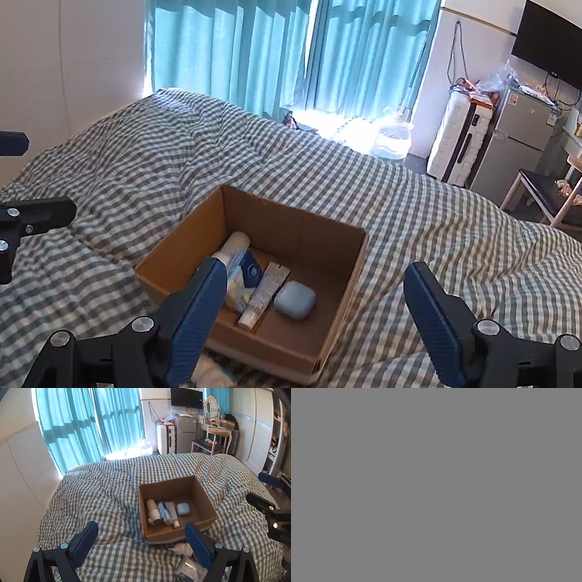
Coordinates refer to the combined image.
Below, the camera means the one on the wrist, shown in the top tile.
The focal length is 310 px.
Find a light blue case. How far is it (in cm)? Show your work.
Position in the image: (295, 299)
Opposite edges: (278, 292), (312, 309)
Size in the image = √((312 − 278)² + (309 − 292)²) = 38 px
True size ≈ 4.9 cm
Distance = focal length × true size ÷ size in the image = 310 × 4.9 ÷ 38 = 40.0 cm
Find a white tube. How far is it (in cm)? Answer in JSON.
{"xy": [264, 292], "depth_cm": 39.5}
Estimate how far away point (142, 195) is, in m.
0.437
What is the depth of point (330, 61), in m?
2.353
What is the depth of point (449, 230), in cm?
53.9
